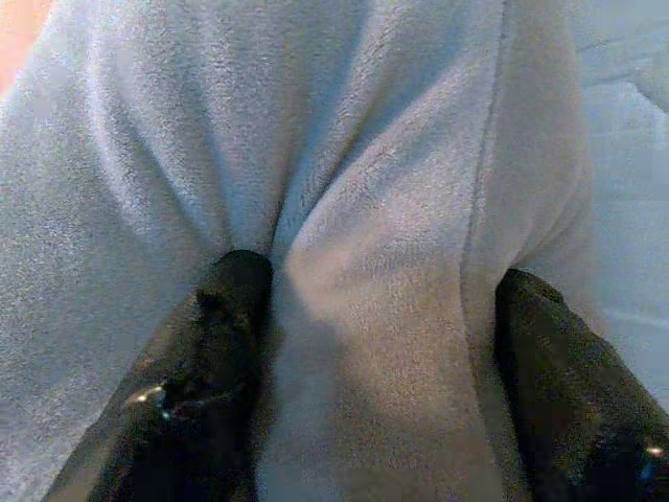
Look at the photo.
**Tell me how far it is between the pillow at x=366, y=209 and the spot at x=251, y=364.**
3.7cm

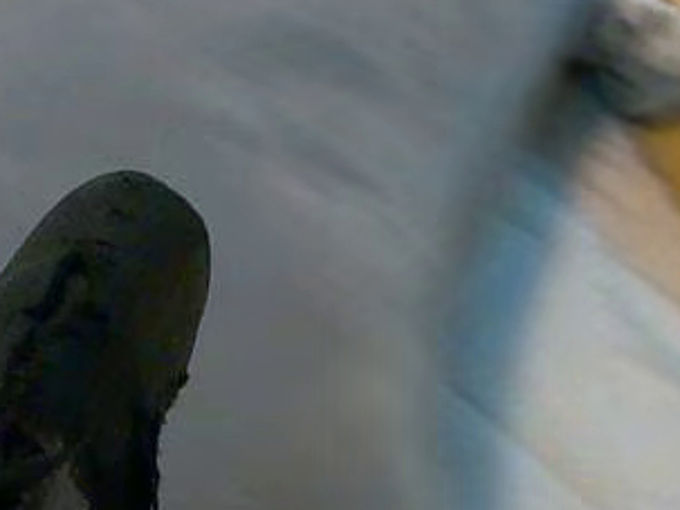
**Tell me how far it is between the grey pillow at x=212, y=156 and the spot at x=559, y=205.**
23.6cm

